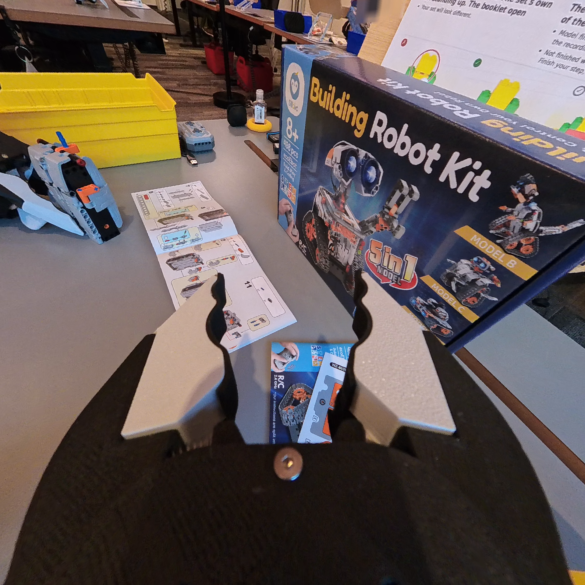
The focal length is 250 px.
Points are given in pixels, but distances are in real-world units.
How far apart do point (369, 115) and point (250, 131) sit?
59.9cm

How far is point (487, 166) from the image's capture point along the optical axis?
137 mm

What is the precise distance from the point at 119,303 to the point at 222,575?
0.329m

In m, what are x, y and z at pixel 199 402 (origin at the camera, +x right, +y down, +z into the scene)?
(-0.025, 0.030, 0.066)

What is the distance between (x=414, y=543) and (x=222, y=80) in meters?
4.741

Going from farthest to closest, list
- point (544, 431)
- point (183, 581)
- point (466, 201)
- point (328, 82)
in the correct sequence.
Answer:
point (544, 431), point (328, 82), point (466, 201), point (183, 581)

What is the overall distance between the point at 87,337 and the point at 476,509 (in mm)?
340

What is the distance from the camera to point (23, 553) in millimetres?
42

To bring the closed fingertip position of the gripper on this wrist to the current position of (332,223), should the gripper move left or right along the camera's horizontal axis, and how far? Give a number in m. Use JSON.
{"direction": "right", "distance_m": 0.048}

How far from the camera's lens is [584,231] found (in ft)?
0.374

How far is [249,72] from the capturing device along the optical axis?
10.034ft

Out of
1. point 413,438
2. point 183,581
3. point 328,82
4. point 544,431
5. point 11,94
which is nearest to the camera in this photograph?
point 183,581

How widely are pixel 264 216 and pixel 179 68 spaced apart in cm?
477.8

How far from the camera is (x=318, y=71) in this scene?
227mm

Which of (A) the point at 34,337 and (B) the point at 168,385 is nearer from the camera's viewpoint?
(B) the point at 168,385

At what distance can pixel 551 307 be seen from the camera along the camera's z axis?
4.477 ft

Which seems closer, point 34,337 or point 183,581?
point 183,581

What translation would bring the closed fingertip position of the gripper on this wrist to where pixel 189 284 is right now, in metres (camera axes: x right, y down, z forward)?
(-0.134, 0.002, 0.170)

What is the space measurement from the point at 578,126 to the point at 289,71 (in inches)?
10.46

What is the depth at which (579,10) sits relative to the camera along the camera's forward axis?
0.188m

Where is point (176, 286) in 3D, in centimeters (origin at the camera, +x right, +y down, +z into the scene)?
(-15.0, -0.8, 31.7)

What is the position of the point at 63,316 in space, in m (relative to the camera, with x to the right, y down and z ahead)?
(-0.261, 0.028, 0.279)

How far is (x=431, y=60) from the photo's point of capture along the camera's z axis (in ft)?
0.843

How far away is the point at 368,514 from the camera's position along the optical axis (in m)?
0.043

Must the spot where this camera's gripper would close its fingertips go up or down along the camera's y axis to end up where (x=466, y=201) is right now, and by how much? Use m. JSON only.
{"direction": "up", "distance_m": 0.043}

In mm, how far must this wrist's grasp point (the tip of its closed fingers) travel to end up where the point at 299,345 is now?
150

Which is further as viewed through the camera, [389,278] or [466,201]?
[389,278]
